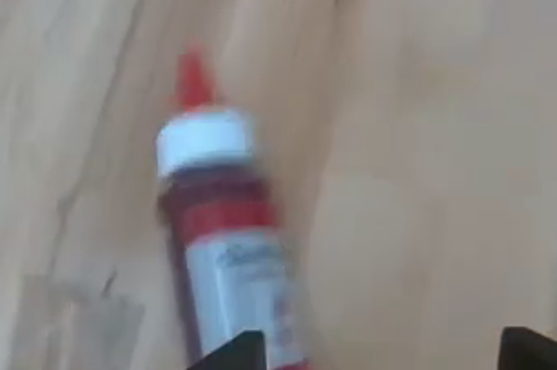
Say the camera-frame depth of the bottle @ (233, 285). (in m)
approximately 0.16 m
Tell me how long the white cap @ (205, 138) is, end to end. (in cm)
approximately 3 cm
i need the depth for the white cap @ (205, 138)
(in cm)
approximately 17 cm
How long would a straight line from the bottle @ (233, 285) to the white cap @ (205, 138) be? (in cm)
approximately 4 cm
